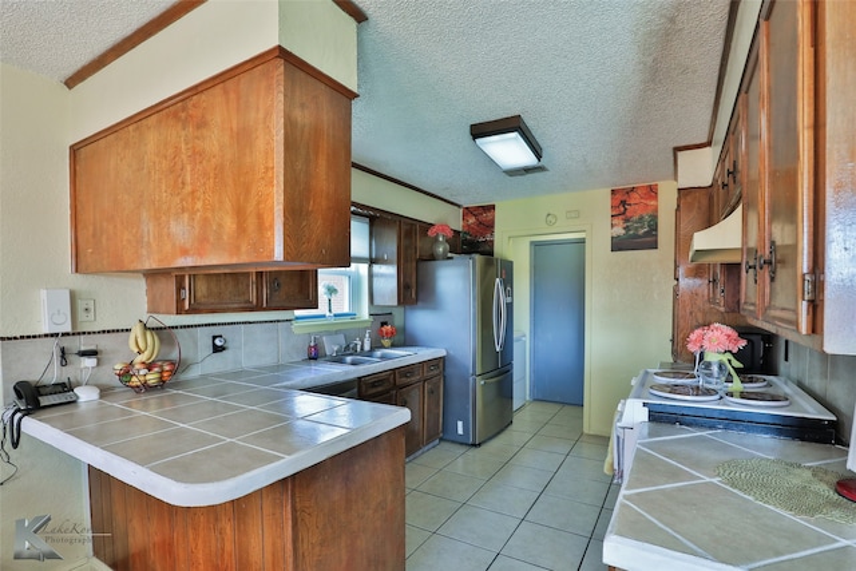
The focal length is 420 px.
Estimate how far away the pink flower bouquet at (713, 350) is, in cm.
190.4
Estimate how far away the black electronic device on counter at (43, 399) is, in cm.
177.1
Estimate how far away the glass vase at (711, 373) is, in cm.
190.4
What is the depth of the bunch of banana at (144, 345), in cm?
215.0
